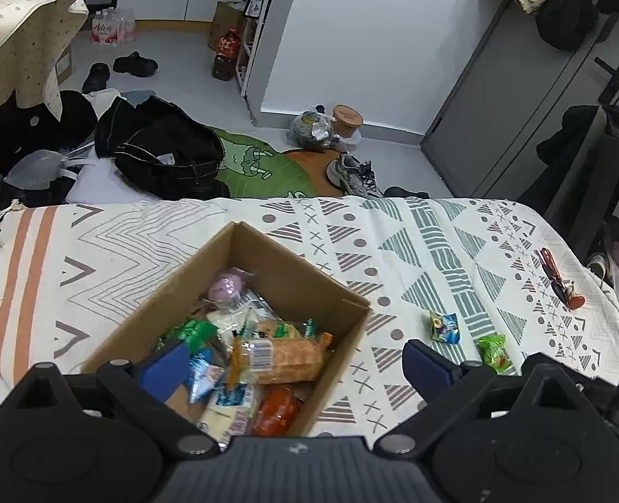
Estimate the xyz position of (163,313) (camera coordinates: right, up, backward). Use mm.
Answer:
(-123, -52, -270)

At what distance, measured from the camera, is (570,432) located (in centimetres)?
5.1

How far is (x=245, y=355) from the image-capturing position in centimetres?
26.3

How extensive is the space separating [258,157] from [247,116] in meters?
0.30

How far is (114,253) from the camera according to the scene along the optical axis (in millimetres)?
344

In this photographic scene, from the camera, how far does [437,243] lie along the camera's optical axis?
1.753ft

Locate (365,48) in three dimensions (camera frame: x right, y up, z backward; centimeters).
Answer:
(23.4, 82.6, -122.0)

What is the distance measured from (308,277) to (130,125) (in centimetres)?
84.2

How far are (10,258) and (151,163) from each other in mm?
549

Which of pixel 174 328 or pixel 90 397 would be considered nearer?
pixel 90 397

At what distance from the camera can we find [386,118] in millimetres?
1563

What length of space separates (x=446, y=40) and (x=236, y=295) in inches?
59.60

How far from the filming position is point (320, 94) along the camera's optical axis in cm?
136.6

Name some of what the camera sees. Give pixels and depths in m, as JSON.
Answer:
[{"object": "cardboard box", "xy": [301, 276], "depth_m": 0.319}, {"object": "patterned cloth", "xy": [440, 239], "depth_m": 0.542}]

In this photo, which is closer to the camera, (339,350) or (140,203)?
(339,350)

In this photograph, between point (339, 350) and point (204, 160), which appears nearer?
point (339, 350)

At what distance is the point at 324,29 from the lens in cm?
111.0

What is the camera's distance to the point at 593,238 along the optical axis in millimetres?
622
